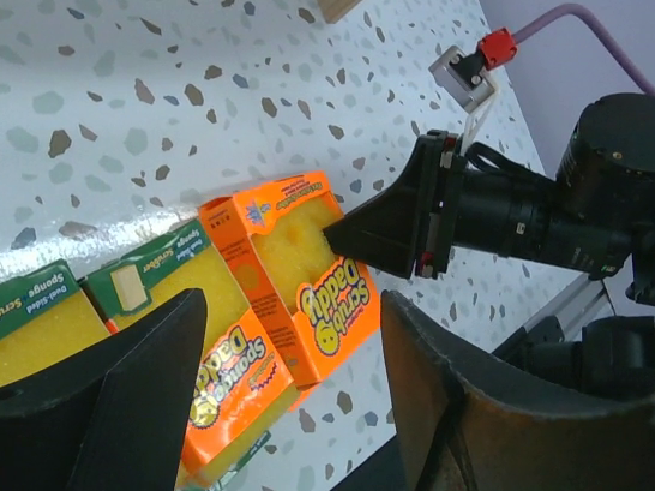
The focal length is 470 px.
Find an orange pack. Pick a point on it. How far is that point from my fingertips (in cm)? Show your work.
Where the fingertips would meet: at (291, 297), depth ≈ 14.8 cm
Orange pack: at (313, 299), depth ≈ 32.4 cm
Forward = object depth - fingertip depth = 32.4 - 14.8 = 17.6 cm
Right of the fingertips ≈ 0.6 cm
Down from the fingertips ≈ 3.1 cm
Total distance = √(forward² + right² + down²) = √(17.6² + 0.6² + 3.1²) = 17.9 cm
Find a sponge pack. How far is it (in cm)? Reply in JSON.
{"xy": [14, 329], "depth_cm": 20.0}
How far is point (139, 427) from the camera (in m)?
0.091
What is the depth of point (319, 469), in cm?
35.0
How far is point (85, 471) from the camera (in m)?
0.070
